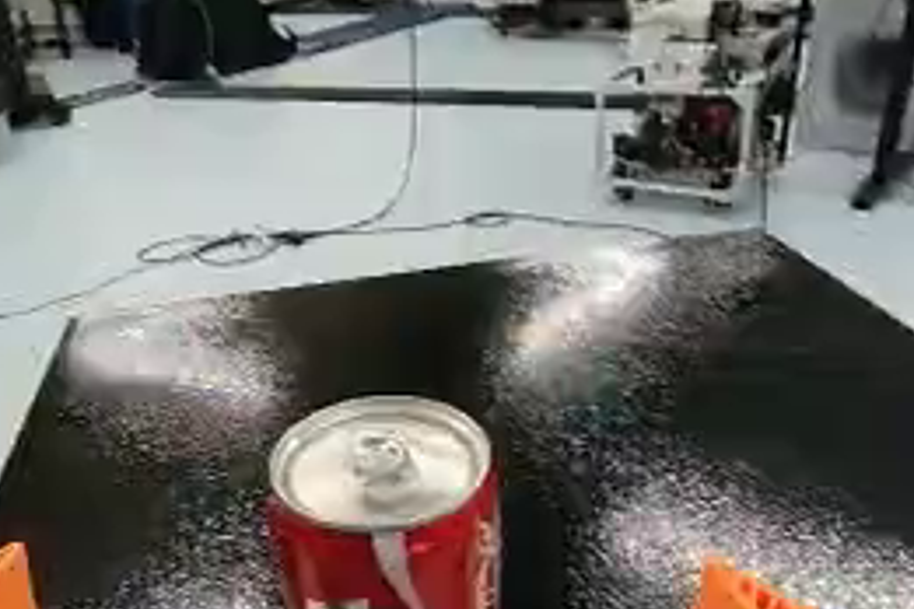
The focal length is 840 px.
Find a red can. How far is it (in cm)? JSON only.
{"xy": [386, 495], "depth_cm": 19.7}
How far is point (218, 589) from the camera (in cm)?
32.7
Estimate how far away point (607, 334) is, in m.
0.470
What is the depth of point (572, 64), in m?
4.888
